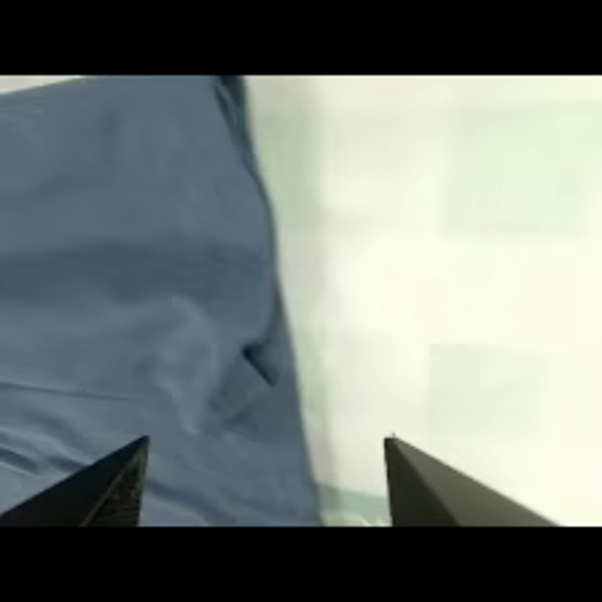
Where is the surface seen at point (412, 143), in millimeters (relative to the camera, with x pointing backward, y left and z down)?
(-197, -48, -61)

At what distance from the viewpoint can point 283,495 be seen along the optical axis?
0.31m

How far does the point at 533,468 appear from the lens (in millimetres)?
247

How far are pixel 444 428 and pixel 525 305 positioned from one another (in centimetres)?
6.5

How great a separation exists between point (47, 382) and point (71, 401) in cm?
1.6

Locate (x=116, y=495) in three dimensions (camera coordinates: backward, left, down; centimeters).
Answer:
(-16.1, 3.8, 4.2)

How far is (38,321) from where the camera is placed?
311 mm

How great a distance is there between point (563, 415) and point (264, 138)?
0.490 feet

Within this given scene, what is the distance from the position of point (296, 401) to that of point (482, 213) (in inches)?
4.60

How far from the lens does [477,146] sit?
0.629ft

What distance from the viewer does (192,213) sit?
0.801 feet

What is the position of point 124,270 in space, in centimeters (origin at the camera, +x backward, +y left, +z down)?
(-27.3, 6.0, -2.9)

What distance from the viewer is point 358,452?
279 millimetres

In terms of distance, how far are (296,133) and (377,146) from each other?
28 millimetres

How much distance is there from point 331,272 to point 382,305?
0.02 m

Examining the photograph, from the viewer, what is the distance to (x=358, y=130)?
20.1cm

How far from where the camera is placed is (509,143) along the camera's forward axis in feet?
0.62

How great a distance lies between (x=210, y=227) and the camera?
0.800 feet
